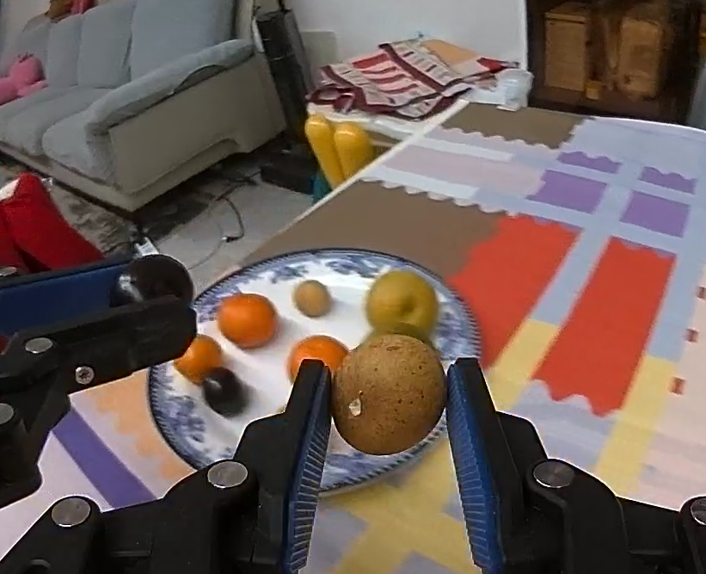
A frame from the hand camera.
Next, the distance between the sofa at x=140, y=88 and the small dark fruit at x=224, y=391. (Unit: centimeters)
161.3 cm

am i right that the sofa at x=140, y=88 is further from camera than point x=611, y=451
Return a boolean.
true

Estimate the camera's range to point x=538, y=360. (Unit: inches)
12.6 in

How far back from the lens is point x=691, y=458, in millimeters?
239 mm

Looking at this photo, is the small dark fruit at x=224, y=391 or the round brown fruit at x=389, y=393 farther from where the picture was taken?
the small dark fruit

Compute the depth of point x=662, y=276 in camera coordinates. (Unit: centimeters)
35.6 cm

